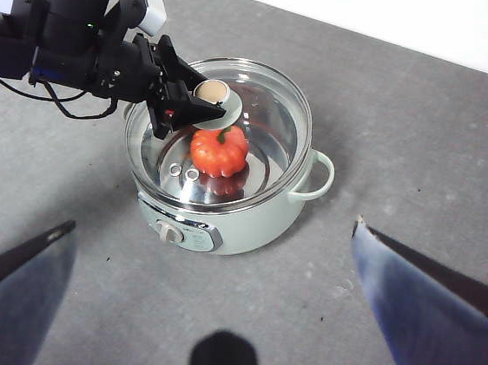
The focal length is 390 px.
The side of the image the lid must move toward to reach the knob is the left.
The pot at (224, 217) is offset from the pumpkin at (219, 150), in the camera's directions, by 0 inches right, 3 inches down and 3 inches back.
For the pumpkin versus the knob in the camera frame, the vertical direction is up.
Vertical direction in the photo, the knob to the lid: up.
